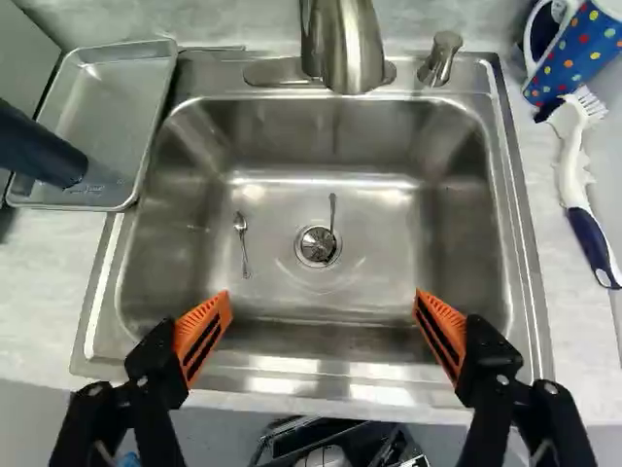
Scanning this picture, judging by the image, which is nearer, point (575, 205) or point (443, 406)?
point (443, 406)

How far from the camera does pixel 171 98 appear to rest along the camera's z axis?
399 millimetres

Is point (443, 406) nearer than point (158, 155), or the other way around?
point (443, 406)

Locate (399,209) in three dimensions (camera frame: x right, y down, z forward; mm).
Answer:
(187, -75, 539)

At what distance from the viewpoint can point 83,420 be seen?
87mm

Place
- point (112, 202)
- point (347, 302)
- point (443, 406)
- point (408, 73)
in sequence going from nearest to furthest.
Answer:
point (443, 406) → point (112, 202) → point (408, 73) → point (347, 302)

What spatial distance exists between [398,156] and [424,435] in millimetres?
1166

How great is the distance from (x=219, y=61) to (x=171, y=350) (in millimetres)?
495

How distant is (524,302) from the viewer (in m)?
0.294

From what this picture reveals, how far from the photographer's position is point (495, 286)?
0.312 metres

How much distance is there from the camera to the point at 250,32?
408 millimetres

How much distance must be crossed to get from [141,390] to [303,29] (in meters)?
0.421

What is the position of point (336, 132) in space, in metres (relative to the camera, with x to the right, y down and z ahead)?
(0.035, -0.215, 0.457)

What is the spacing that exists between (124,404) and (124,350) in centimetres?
28.1

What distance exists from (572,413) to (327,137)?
0.482 meters

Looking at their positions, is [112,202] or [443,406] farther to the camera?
[112,202]

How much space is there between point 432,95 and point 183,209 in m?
0.489

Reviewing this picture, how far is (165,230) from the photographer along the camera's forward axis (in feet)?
1.347

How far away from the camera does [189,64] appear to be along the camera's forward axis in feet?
1.365

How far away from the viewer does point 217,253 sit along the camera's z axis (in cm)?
53.3

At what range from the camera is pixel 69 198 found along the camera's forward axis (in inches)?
14.26

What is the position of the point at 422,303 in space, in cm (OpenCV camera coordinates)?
(7.4, 4.4, 16.6)

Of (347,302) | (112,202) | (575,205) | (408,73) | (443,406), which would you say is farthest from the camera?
(347,302)
